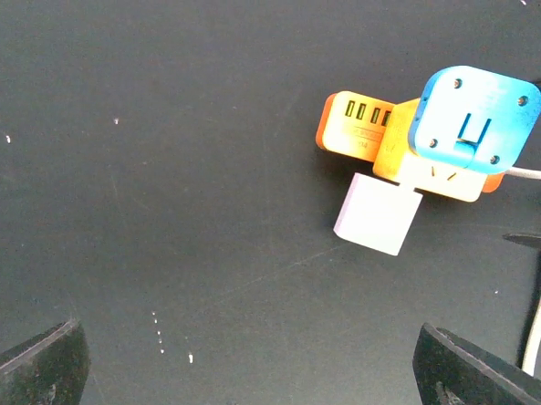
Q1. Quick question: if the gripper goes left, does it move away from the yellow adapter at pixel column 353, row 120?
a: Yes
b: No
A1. a

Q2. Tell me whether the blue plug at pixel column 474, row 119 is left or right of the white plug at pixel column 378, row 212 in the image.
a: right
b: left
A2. a

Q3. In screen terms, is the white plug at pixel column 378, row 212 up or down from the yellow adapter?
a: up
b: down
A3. b

